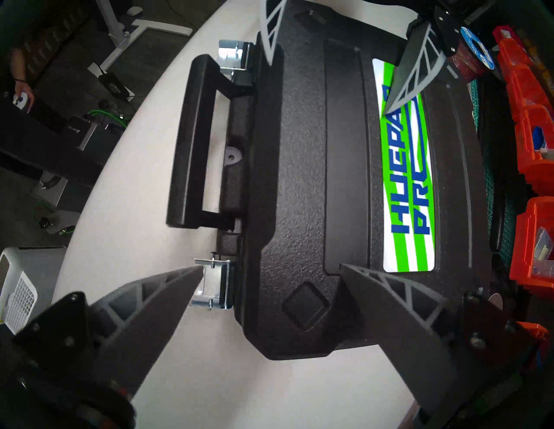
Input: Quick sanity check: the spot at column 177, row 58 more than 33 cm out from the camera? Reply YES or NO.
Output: NO
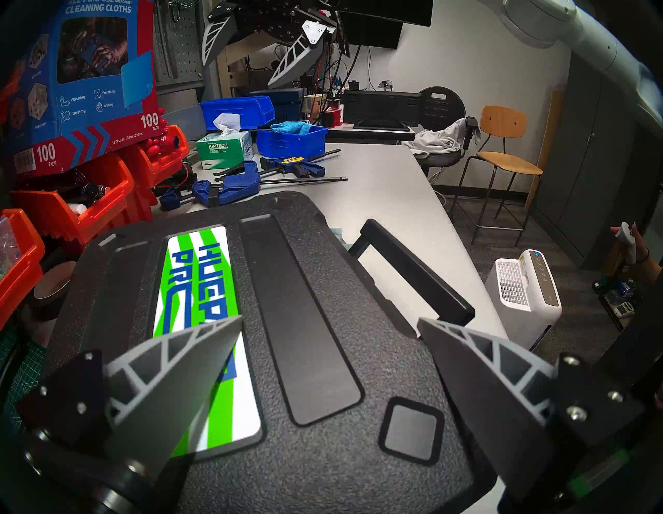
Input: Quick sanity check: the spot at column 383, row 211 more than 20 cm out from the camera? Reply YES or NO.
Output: YES
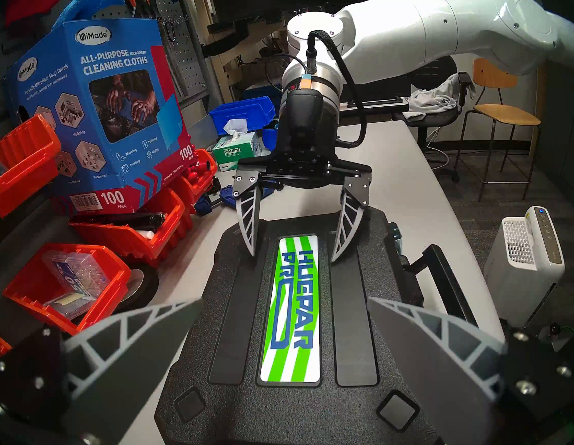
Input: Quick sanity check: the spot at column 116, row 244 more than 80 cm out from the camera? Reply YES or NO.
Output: NO
